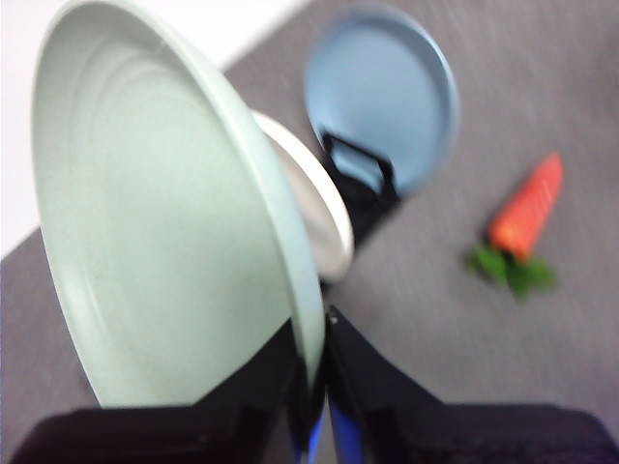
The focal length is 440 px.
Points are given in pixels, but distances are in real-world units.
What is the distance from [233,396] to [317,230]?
1.209 feet

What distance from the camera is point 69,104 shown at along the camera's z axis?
190mm

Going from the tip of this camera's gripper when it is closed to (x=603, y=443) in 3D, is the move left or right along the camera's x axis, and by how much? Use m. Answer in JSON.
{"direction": "right", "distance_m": 0.034}

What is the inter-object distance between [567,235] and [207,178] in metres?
0.43

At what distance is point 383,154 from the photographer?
51.8 centimetres

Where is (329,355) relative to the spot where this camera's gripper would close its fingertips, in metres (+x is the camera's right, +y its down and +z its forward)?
(0.003, 0.002, -0.028)

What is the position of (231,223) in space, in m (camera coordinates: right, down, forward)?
(-0.029, -0.003, 0.151)

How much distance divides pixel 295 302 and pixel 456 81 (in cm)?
59.2

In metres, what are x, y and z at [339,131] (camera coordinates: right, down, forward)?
(0.029, -0.127, 0.550)

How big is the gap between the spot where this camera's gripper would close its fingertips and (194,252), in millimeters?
65

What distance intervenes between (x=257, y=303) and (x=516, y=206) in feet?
1.27

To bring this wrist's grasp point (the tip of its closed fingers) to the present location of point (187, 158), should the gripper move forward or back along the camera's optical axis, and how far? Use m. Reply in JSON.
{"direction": "forward", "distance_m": 0.024}

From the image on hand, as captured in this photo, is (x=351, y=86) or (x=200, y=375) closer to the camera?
(x=200, y=375)

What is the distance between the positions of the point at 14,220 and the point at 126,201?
0.56m

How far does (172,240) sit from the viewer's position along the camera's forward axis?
180 mm

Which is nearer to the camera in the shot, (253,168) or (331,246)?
(253,168)

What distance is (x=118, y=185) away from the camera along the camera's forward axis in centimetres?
19.5

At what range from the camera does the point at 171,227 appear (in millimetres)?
178

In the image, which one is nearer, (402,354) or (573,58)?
(402,354)

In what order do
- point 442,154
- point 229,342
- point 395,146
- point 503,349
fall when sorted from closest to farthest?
point 229,342 < point 503,349 < point 442,154 < point 395,146

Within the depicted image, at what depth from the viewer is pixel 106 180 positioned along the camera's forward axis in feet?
0.65

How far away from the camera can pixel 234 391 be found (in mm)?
84

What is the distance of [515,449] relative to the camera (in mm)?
52

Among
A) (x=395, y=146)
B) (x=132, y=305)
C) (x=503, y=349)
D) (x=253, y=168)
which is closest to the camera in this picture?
(x=253, y=168)

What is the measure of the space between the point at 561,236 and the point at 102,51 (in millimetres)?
453

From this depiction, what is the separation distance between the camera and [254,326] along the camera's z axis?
0.520 ft

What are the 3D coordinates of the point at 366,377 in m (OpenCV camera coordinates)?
(0.010, 0.029, 0.088)
